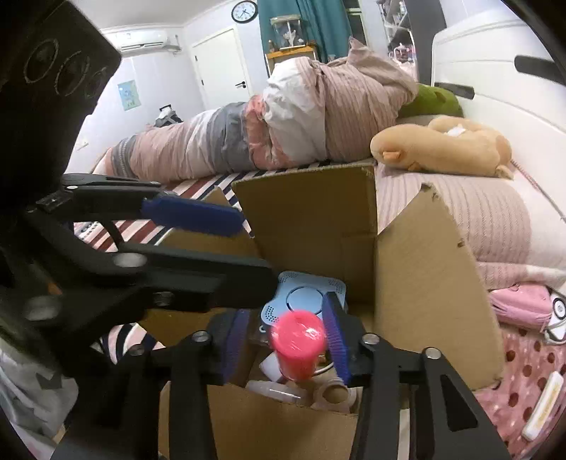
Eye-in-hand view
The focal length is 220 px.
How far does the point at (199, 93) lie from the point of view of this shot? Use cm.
approx. 278.2 centimeters
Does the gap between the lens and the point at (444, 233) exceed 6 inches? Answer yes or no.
no
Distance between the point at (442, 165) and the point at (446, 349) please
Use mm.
approx. 368 millimeters
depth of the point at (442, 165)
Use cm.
approx. 29.8 centimeters
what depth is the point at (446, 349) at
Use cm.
approx. 6.5 centimeters
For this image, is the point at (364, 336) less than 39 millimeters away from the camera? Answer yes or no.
no
